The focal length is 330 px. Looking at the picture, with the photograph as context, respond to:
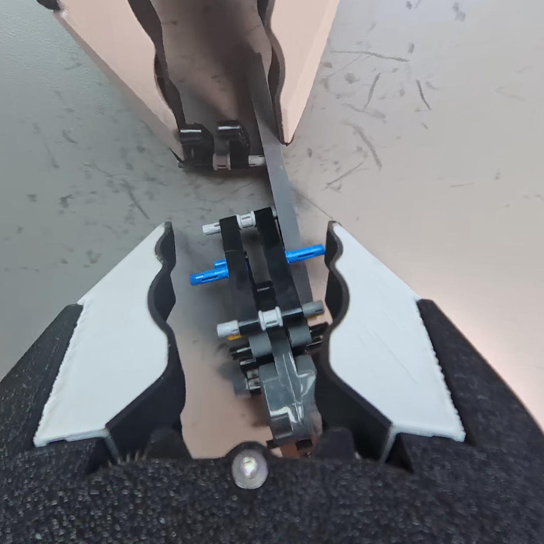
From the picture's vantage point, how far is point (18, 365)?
7.0 centimetres

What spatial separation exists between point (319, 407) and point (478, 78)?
16.5 centimetres

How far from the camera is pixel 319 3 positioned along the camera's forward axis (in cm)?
9.1

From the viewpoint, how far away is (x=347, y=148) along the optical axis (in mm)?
155

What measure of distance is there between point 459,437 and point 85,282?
158 millimetres

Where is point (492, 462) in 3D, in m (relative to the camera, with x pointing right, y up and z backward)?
(0.038, -0.032, -0.061)

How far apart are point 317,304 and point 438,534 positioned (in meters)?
0.087

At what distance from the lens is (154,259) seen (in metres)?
0.105

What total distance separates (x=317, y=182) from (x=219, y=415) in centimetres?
13.7

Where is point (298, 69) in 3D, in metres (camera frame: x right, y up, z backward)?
(0.008, 0.067, -0.106)

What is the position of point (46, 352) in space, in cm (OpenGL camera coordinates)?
(-5.2, -1.8, -7.3)

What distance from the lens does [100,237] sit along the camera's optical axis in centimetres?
15.1

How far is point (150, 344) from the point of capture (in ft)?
0.252

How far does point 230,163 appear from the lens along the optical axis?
0.142m

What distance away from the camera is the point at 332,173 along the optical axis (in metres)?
0.158

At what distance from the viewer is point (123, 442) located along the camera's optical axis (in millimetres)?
64
